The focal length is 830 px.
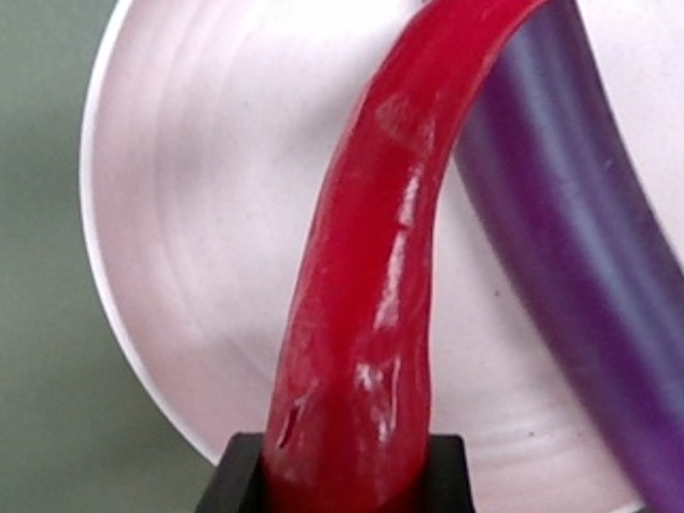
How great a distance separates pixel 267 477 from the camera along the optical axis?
0.139m

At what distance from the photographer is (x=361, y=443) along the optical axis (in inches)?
5.13

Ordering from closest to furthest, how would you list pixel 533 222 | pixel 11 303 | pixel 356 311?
pixel 356 311 → pixel 533 222 → pixel 11 303

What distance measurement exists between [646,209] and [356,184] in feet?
0.263

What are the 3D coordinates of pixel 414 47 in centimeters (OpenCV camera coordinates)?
(1.3, -3.7, 14.2)

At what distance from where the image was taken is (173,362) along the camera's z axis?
21.4 centimetres

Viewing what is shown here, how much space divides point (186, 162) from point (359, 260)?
3.65 inches

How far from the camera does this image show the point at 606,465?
0.228 meters

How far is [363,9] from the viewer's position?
0.210 m

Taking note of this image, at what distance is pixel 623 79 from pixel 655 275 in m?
0.063

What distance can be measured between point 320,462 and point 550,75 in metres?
0.094

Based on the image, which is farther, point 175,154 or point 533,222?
point 175,154

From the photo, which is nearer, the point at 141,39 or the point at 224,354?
the point at 141,39

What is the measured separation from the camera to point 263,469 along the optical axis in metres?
0.141

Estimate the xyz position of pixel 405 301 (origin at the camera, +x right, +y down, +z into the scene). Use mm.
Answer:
(10, 7, 133)

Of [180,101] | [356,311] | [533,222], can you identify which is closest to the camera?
[356,311]

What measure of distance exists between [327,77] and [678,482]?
129 mm

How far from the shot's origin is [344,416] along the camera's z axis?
0.130 m

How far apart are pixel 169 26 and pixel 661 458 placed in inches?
5.97

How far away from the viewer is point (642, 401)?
0.182 meters

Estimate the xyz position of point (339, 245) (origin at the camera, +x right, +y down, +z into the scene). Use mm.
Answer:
(0, -2, 135)

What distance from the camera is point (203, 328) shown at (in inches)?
8.67
